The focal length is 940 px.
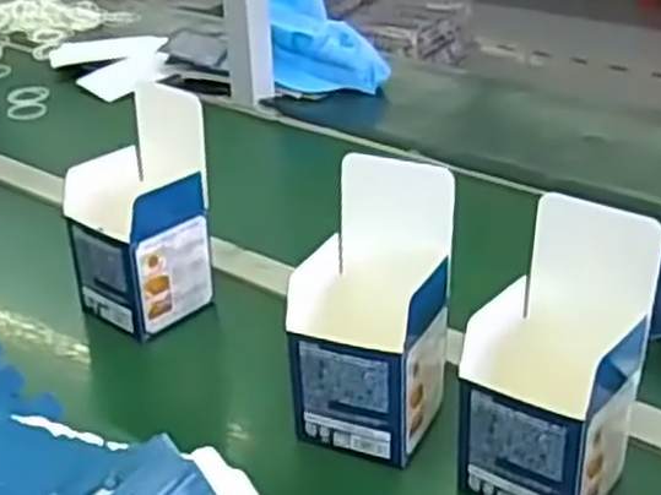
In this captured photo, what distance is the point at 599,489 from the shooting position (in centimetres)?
56.9

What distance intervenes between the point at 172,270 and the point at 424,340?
240 millimetres

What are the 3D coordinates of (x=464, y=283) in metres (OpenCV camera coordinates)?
(0.090, 0.024, 0.631)

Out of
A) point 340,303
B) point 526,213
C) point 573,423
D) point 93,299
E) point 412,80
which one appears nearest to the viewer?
point 573,423

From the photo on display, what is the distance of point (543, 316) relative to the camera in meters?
0.595

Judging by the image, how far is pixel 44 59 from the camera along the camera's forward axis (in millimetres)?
1363

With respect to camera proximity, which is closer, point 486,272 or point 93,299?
point 486,272

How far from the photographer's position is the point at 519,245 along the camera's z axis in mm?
598

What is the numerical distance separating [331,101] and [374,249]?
1.919ft

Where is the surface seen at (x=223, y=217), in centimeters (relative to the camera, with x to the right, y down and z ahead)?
(-13.7, -3.9, 121.5)

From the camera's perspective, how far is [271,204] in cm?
120.4

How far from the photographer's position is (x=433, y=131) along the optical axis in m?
1.111

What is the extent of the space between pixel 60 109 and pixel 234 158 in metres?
0.249

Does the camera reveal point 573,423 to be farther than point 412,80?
No

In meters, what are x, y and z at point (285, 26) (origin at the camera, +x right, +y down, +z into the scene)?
(-0.057, -0.281, 1.193)

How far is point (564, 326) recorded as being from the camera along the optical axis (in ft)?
1.925

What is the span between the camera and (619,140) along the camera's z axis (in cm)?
106.9

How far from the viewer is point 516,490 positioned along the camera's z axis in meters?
0.571

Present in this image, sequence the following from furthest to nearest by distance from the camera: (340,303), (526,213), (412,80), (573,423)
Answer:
(412,80) > (340,303) > (526,213) > (573,423)

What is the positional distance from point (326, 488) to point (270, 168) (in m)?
0.597

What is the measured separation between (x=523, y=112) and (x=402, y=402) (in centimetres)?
64.5

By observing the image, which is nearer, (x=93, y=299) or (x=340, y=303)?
(x=340, y=303)

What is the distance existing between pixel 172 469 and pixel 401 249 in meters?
0.256
